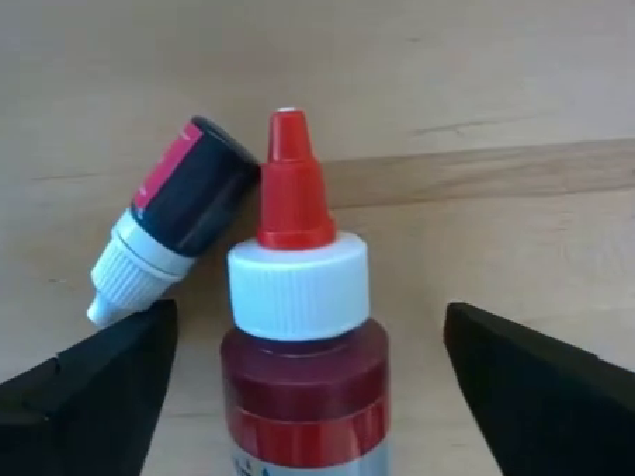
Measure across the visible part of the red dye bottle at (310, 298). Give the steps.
True size: about 2.6 cm
Edge pixels: (231, 298), (368, 298)
Apparent size = 368 - 231 = 137 px
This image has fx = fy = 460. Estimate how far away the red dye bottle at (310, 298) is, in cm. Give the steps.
Depth = focal length * true size / apparent size = 460 * 2.6 / 137 = 8.7 cm
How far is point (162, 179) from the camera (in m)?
0.090
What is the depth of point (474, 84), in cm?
10.1
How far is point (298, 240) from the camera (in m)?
0.084
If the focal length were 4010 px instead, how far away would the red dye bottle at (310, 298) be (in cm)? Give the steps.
Depth = focal length * true size / apparent size = 4010 * 2.6 / 137 = 76.1 cm
